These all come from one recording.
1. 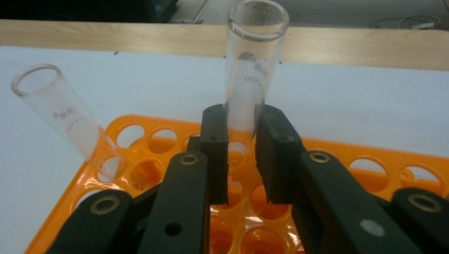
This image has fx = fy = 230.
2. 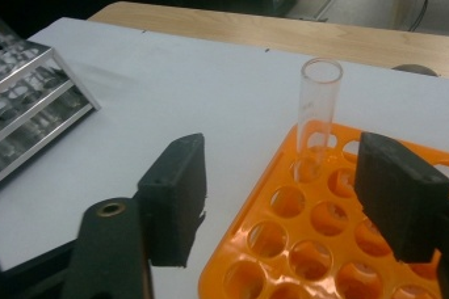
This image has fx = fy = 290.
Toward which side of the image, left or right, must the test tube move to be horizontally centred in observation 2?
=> left
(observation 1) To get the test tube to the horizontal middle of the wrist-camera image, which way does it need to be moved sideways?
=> right
